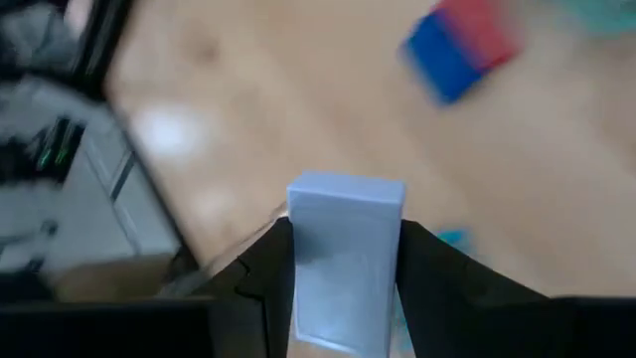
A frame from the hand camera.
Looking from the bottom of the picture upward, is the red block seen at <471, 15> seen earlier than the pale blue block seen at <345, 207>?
No.
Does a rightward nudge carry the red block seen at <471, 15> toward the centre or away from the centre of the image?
Away from the centre.
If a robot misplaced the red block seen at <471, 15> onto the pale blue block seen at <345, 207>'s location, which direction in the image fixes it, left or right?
Right.
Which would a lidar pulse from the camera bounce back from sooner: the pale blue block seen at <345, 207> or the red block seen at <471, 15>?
The pale blue block.
